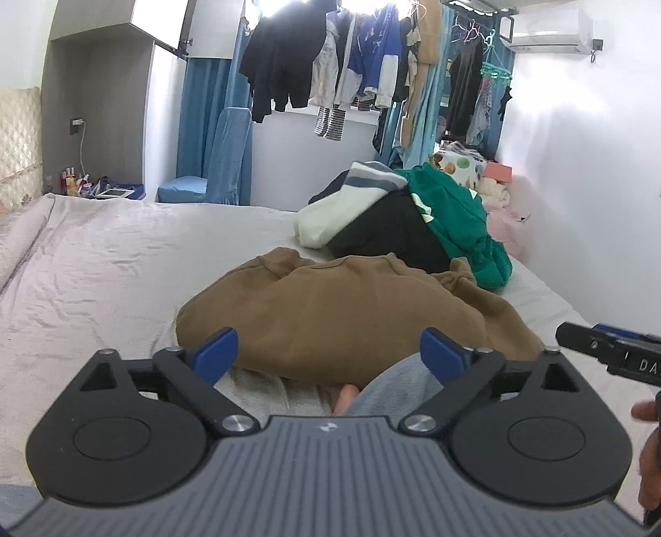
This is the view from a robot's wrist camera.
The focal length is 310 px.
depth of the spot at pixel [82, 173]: 1.23 metres
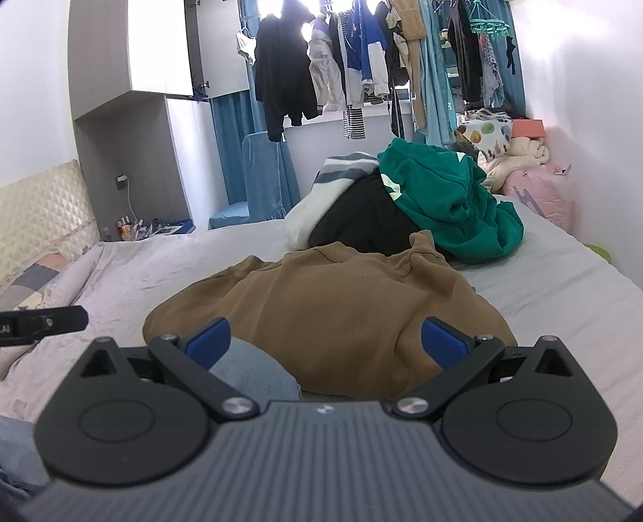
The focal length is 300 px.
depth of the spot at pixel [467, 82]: 1.46 metres
